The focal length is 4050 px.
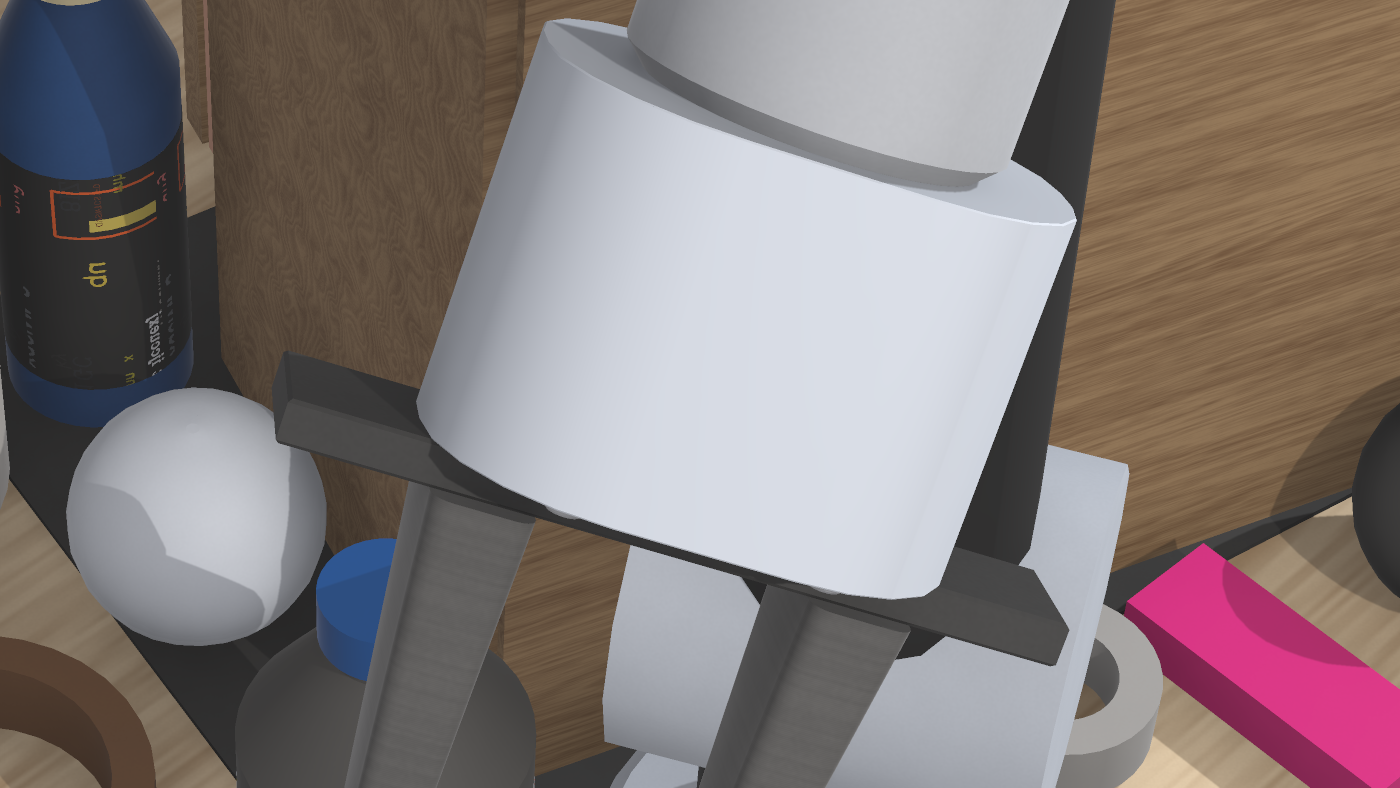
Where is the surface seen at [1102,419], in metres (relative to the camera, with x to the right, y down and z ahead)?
(0.104, 0.007, 1.044)

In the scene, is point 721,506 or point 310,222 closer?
point 721,506

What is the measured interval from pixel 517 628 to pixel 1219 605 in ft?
0.65

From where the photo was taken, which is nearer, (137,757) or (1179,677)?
(137,757)

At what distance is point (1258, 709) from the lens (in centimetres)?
105.0

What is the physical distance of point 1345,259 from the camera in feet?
3.43

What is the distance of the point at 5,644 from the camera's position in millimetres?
1028

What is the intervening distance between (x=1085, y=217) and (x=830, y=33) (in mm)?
512

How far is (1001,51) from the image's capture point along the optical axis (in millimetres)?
483

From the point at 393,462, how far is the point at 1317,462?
641 millimetres

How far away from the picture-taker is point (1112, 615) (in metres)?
1.06

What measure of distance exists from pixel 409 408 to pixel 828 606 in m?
0.06

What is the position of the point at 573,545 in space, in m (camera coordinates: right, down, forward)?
(-0.031, 0.037, 0.977)

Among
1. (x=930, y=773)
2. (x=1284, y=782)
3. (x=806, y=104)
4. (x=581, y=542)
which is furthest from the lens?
(x=1284, y=782)

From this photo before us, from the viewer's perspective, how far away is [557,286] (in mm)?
485

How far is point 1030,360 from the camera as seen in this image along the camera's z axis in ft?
2.62

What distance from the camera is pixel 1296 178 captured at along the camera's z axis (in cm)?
101.1

